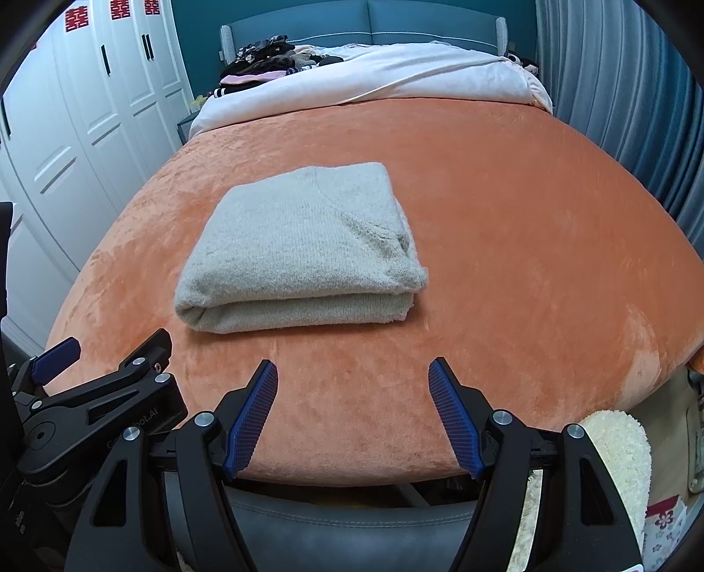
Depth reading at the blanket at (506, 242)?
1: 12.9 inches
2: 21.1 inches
1: 12.9 inches
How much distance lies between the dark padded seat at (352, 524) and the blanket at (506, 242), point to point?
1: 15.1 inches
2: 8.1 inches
1: 15.1 inches
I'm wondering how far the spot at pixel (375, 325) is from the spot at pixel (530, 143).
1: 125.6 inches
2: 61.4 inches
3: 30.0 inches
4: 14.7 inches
3: 30.0 inches
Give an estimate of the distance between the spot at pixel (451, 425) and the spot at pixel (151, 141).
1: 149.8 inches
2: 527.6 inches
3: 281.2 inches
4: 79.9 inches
4: 79.9 inches
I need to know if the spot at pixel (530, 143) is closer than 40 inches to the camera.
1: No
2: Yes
2: Yes
